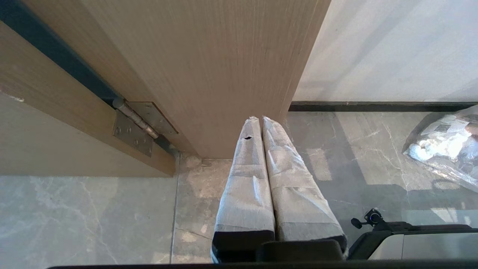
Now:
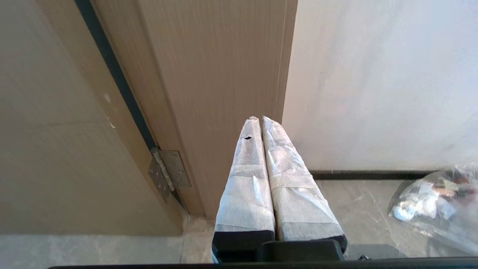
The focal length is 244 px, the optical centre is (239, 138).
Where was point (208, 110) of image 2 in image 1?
[184, 57]
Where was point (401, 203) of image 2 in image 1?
[421, 141]
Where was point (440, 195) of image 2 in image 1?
[471, 136]
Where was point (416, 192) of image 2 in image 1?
[444, 131]
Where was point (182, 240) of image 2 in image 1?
[175, 181]
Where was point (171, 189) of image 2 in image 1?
[154, 136]
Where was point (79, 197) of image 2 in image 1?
[38, 157]
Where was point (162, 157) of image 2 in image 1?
[132, 108]
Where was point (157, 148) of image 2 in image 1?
[122, 101]
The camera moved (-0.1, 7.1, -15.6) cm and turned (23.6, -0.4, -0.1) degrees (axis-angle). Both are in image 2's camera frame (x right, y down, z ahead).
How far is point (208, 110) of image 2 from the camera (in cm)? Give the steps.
Same point in image 1: (184, 57)
Lens distortion: small
Without the rotation = (184, 57) rotated by (-23.6, 0.4, 0.1) degrees = (188, 160)
Parallax in y = 160 − 110 = 50 px
Pixels from centre = 160 − 138 = 22 px
Depth = (focal length × move down − pixels from centre × move ahead) / parallax = (244 × 7.1 − 22 × (-15.6)) / 50 = (1732.4 − (-343.2)) / 50 = 2075.6 / 50 = 41.5 cm
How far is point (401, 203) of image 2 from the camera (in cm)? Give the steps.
Same point in image 1: (421, 141)
Lens distortion: small
Without the rotation = (421, 141) rotated by (-23.6, 0.4, 0.1) degrees = (442, 249)
Parallax in y = 249 − 203 = 46 px
Pixels from centre = 249 − 138 = 111 px
Depth = (focal length × move down − pixels from centre × move ahead) / parallax = (244 × 7.1 − 111 × (-15.6)) / 46 = (1732.4 − (-1731.6)) / 46 = 3464 / 46 = 75.3 cm
